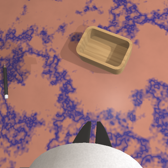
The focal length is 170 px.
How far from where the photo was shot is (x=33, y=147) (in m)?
0.374

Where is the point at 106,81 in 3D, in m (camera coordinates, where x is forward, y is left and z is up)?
(0.375, -0.052, 0.006)

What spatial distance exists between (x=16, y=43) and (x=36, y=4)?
12.1cm

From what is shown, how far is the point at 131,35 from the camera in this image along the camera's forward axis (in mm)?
390

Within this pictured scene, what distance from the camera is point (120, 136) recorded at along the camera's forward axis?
341mm

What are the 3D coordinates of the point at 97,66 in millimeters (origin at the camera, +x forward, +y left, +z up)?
(381, -32, 40)

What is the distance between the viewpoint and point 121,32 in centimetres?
39.7

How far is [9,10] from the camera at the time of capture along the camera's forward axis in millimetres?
481

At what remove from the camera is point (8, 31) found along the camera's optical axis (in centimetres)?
46.3

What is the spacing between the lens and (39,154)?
368 millimetres

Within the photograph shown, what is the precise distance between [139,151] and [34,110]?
24.3 centimetres

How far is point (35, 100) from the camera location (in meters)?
0.400

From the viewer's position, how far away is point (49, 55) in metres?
0.421

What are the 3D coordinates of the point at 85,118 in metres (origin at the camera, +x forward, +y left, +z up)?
(0.365, -0.005, -0.076)
